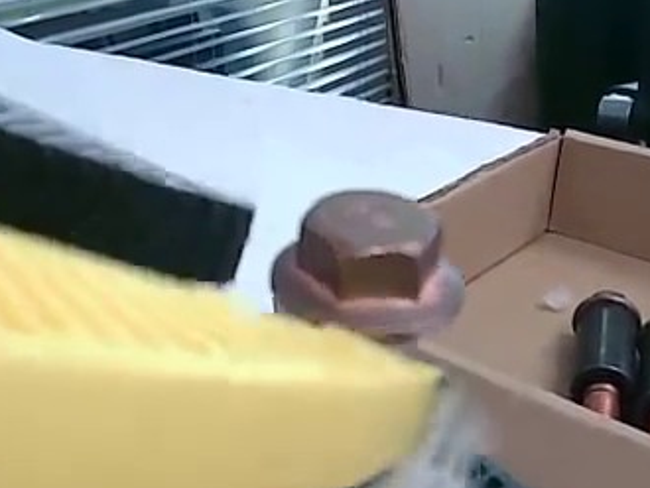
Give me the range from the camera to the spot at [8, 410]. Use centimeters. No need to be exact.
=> approximately 6 cm
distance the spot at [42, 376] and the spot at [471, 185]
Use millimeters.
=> approximately 265 mm
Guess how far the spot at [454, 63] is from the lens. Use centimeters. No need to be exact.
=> approximately 153 cm
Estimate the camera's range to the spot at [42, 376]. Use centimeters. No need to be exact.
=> approximately 6 cm
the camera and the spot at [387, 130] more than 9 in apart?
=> yes
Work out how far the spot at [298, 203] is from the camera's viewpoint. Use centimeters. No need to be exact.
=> approximately 42 cm
